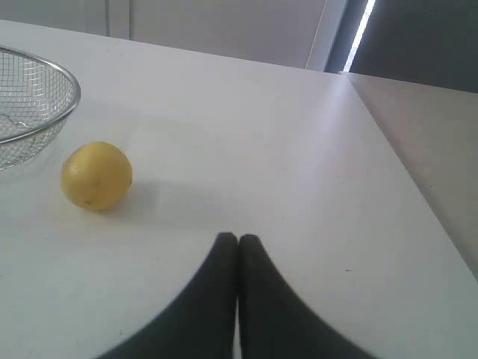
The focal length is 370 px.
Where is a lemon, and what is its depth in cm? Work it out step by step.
Pixel: (97, 175)
Opposite edges: (71, 202), (122, 151)
Apparent size = √((122 - 71)² + (202 - 151)²) = 72 px
Actual size ≈ 6.1 cm
Depth = focal length × actual size / apparent size = 370 × 6.1 / 72 = 31.3 cm
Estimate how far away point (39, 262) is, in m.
0.288
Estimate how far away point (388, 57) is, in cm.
103.8
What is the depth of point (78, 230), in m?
0.319
